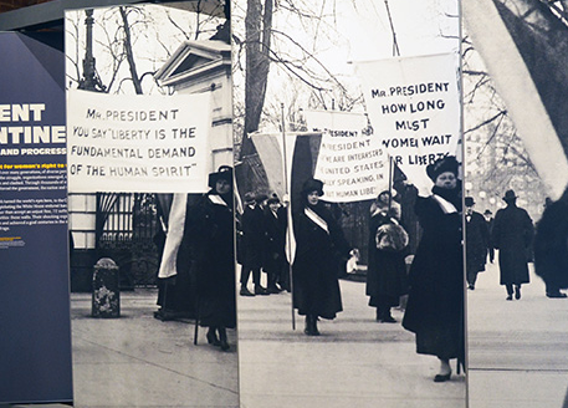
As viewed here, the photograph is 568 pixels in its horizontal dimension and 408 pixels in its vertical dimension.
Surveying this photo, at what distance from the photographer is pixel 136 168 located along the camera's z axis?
399cm

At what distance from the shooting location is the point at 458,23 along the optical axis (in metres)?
3.02

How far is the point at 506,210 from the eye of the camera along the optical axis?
2.80m

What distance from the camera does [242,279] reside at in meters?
3.50

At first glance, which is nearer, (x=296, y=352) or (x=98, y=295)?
(x=296, y=352)

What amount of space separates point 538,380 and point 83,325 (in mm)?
2527

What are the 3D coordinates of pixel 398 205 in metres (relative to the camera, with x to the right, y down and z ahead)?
(0.50, 0.01, 3.18)

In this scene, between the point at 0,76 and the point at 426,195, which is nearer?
the point at 426,195

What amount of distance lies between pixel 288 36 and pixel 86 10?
1.35 meters

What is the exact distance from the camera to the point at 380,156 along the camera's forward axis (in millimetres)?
3194

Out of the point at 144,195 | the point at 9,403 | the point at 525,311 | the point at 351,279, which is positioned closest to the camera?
the point at 525,311

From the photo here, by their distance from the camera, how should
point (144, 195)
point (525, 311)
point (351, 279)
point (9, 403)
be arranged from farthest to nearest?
point (9, 403) → point (144, 195) → point (351, 279) → point (525, 311)

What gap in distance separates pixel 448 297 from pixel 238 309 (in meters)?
1.01

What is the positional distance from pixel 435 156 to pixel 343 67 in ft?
1.89

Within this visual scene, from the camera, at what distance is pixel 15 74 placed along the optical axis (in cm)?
461

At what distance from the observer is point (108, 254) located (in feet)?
13.6

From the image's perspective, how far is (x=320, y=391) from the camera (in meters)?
3.34

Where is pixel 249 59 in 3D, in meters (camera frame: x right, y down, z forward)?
(-0.16, -0.68, 3.46)

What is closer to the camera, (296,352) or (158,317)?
(296,352)

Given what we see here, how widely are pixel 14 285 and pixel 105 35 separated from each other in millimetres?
1672

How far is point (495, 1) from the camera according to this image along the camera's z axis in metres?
2.78

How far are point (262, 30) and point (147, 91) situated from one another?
2.78 feet

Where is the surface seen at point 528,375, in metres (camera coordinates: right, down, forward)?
(0.95, 0.67, 2.78)
